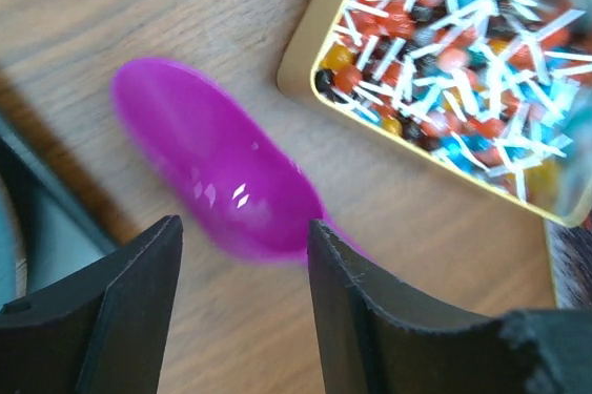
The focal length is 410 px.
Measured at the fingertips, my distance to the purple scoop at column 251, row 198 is 2.1 in.
